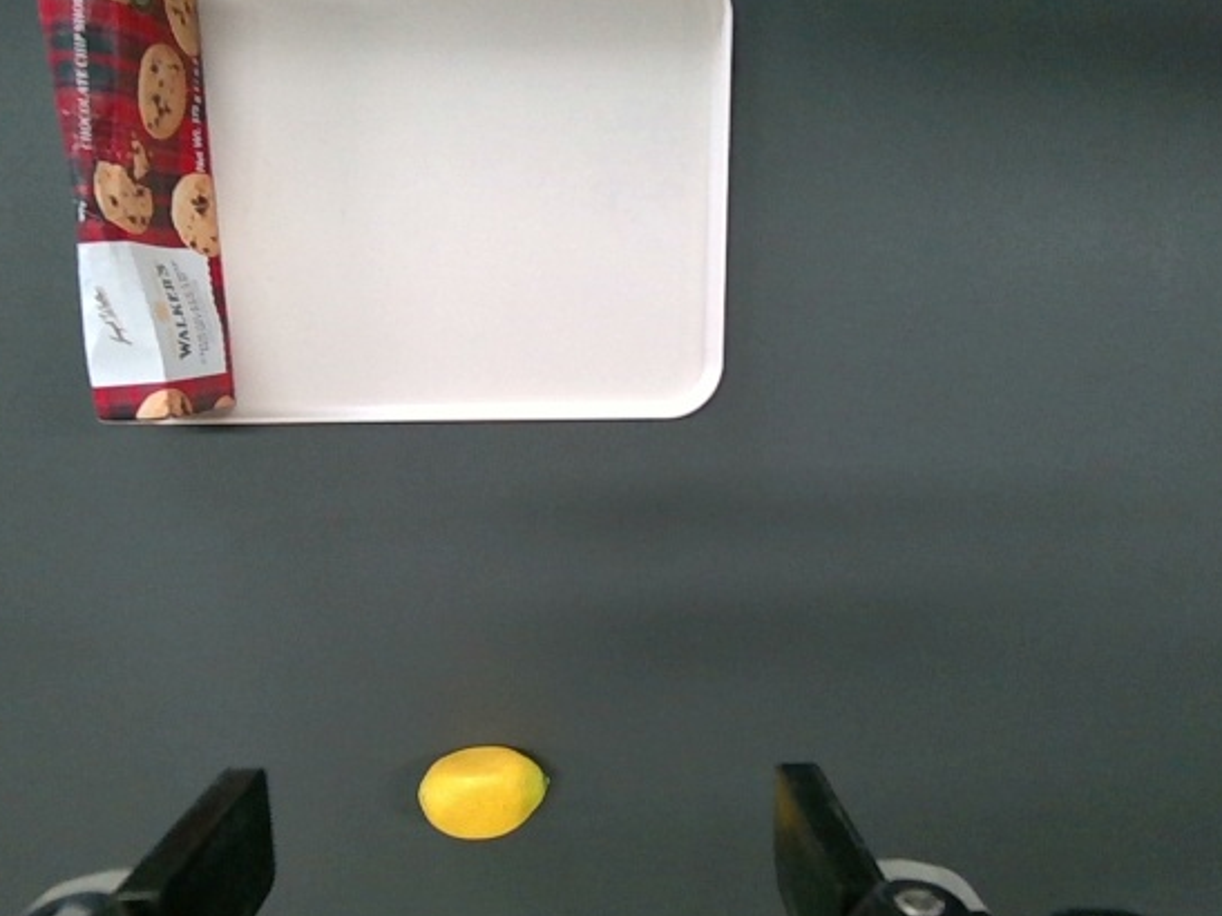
Prompt: Can you measure the tray seen at column 510, row 193 to the lemon seen at column 481, row 789? I need it in centimeters.
Response: 37.7

Prompt: For my lab report, what is the width of the lemon? I need it in centimeters.
Response: 8.4

Prompt: What distance separates the tray from the camera? I need it in centimeters.
Response: 51.9

